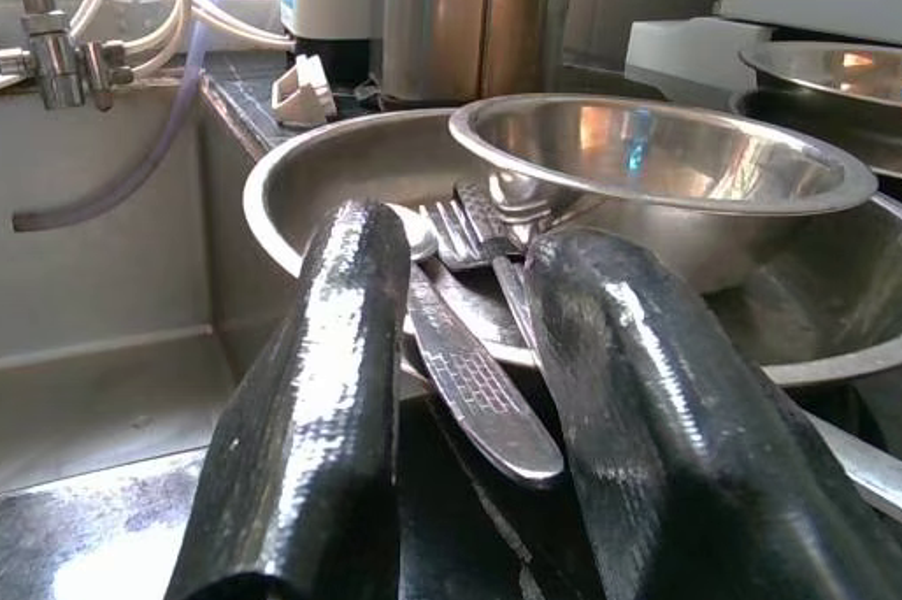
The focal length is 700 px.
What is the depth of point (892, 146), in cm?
26.7
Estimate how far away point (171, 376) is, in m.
0.59
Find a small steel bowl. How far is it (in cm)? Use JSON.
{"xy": [704, 164], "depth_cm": 24.1}
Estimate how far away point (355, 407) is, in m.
0.06
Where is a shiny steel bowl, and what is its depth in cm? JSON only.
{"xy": [832, 311], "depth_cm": 18.4}
